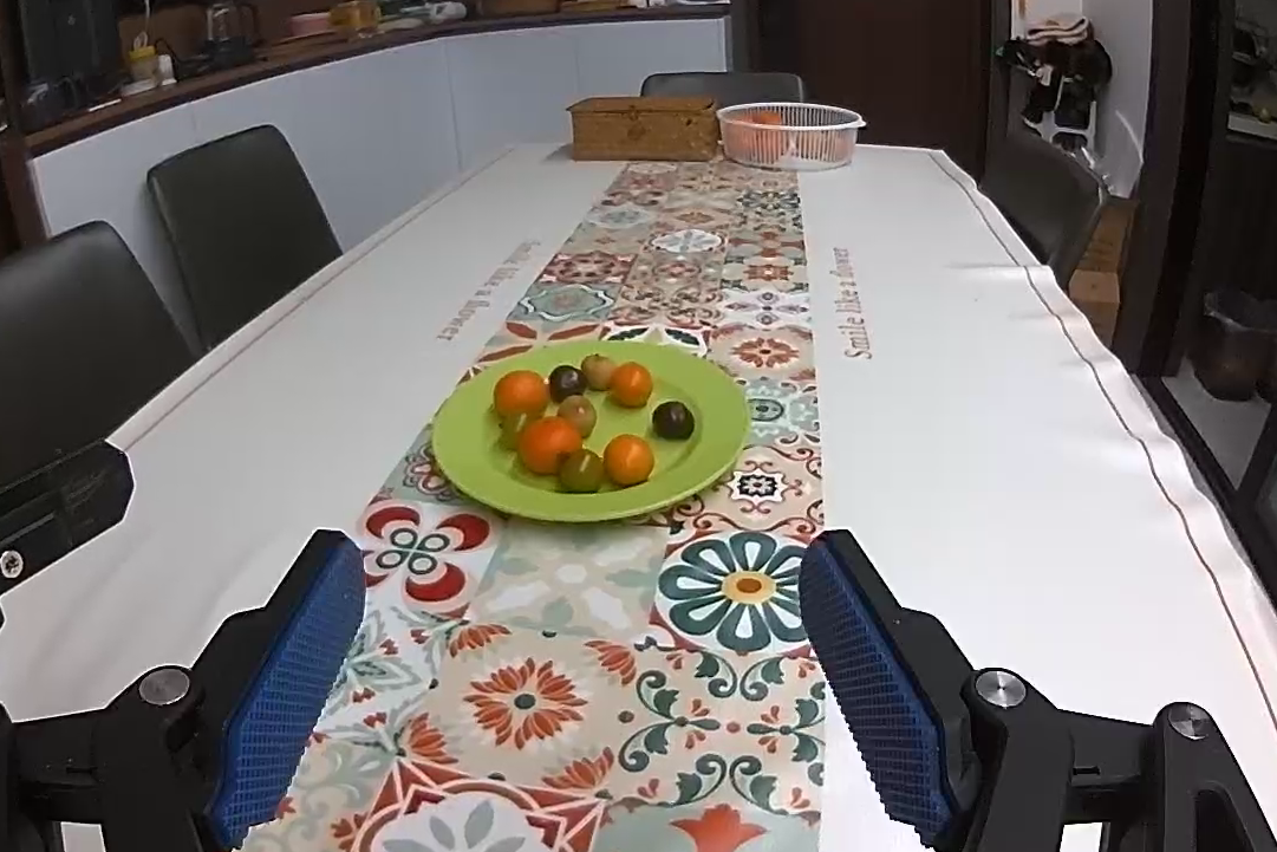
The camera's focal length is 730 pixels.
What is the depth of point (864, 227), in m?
0.875
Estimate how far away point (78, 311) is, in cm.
86.0
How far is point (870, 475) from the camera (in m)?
0.447
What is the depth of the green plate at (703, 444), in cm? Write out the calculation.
True size ~ 21.8 cm
Edges: (429, 442), (750, 420)
Apparent size = sqrt((750 - 429)**2 + (442 - 420)**2) = 322 px
Distance from the camera = focal length * true size / apparent size = 730 * 21.8 / 322 = 49.4 cm
